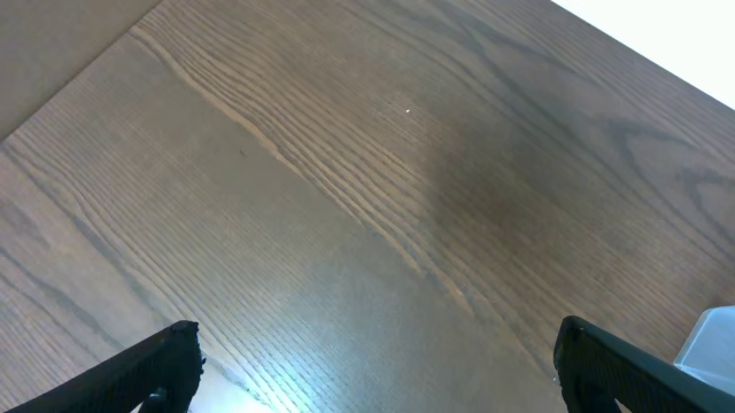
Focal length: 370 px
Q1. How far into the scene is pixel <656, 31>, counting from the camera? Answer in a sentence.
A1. Pixel <656, 31> is at a depth of 41.9 centimeters.

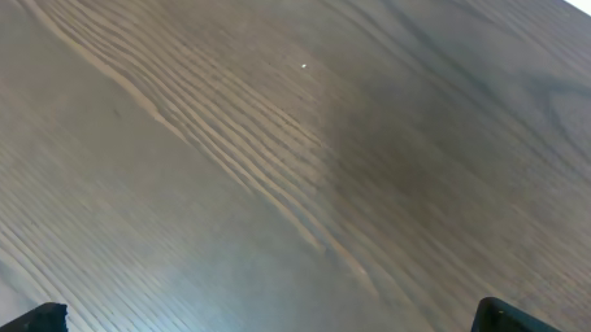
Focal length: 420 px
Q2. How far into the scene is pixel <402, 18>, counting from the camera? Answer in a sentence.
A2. Pixel <402, 18> is at a depth of 43.0 centimeters.

